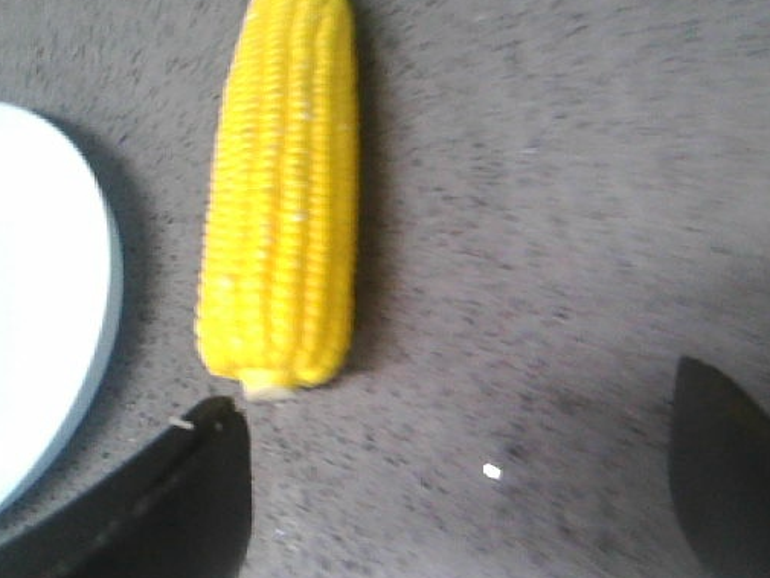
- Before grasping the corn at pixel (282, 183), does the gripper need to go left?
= yes
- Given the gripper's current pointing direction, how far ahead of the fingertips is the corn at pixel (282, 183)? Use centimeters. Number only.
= 13.3
